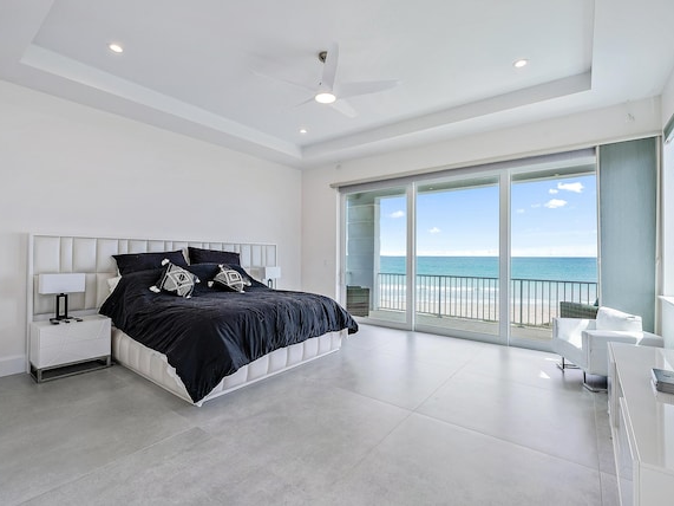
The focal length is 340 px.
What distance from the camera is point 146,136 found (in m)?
4.32

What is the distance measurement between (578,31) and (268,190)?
4.58 m

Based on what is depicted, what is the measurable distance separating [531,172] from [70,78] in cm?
524

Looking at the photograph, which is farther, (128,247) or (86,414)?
(128,247)

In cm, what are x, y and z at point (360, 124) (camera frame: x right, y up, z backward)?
(34, 181, -473)

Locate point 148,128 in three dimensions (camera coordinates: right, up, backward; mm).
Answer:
(-2412, 1592, -4333)

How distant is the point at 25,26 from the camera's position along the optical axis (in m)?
2.54

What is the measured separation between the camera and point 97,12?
8.51ft

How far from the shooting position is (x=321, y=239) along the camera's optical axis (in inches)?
246

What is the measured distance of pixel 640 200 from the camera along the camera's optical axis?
11.0ft

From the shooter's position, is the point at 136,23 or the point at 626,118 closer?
the point at 136,23

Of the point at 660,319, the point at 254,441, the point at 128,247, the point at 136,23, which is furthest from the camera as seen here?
the point at 128,247

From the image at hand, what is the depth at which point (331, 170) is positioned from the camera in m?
6.12

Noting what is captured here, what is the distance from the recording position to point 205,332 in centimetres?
261

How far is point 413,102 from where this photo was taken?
157 inches

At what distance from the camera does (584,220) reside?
4.02 meters

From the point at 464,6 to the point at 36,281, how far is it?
458cm

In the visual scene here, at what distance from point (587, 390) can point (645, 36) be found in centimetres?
284

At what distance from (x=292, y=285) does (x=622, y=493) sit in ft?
17.6

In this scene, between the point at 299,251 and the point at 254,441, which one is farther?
the point at 299,251

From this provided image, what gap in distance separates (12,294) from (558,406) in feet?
16.7

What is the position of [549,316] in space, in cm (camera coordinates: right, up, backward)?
(323, -96, -504)

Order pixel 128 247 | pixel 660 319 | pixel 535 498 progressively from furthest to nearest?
pixel 128 247
pixel 660 319
pixel 535 498
